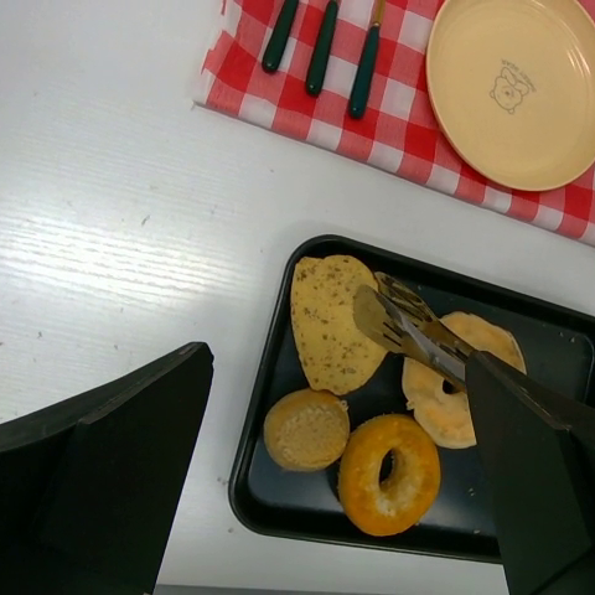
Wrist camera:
### If this image were split down the middle into two tiles, which tile would hold the part of the tray located at 579,340, right or left?
Right.

### To centre the tray located at 579,340 in the frame, would a right or left pan of the camera help?
Right.

